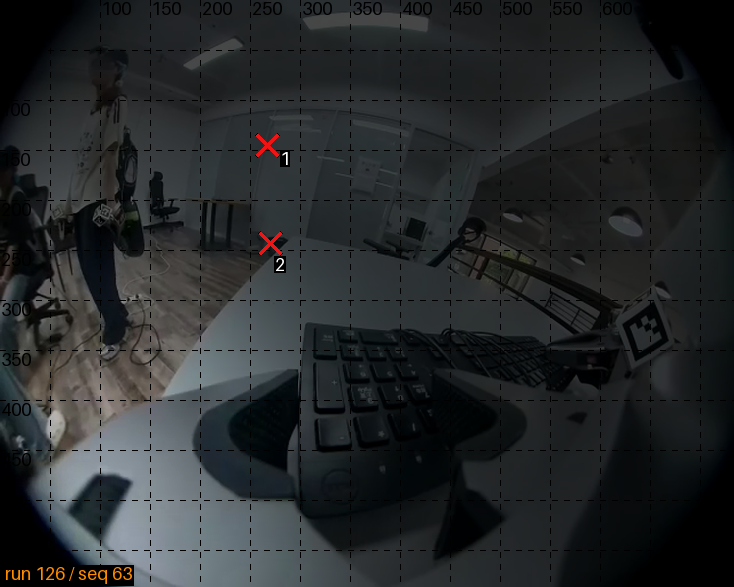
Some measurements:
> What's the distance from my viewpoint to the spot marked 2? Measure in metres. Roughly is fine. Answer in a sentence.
It's roughly 2.4 m from the lens.
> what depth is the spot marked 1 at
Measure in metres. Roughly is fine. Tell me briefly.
Roughly 2.1 m from the viewpoint.
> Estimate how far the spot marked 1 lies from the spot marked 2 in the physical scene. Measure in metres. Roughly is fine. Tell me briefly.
Approximately 1.6 m.
